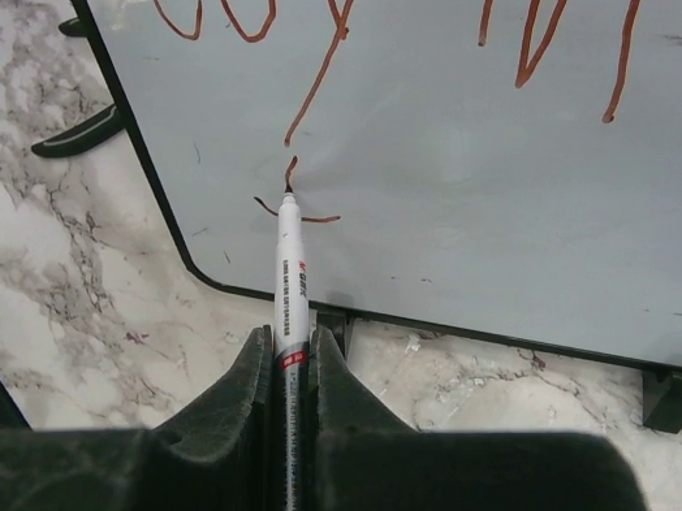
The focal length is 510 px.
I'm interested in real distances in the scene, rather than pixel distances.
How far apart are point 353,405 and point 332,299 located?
148mm

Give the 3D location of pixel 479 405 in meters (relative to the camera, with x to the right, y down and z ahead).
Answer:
(0.063, 0.069, 0.233)

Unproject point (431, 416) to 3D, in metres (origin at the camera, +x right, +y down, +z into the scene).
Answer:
(0.042, 0.075, 0.235)

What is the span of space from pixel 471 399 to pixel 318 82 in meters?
0.16

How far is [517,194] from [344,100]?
0.06 metres

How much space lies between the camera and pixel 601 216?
6.45 inches

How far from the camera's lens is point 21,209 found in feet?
1.08

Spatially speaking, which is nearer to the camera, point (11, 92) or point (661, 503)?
point (661, 503)

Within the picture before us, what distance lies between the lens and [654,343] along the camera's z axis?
0.649 feet

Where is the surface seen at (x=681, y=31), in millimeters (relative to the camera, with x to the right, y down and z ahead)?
(80, -53, 124)

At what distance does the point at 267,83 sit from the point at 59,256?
0.710ft

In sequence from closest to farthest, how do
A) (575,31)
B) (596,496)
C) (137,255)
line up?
(596,496), (575,31), (137,255)

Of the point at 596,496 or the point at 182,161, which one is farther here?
the point at 182,161

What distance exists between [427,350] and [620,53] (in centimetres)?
15.3

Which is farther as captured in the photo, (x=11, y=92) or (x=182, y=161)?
(x=11, y=92)

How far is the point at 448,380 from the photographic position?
0.24 m

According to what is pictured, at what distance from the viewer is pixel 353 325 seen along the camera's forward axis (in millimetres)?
256

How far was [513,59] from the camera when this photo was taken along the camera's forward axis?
5.49 inches

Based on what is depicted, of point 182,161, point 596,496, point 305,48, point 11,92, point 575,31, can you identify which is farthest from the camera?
point 11,92

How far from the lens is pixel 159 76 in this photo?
176 mm

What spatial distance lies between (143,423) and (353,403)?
209 millimetres

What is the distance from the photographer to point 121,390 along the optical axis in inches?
10.56

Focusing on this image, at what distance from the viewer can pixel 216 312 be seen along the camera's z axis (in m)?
0.28
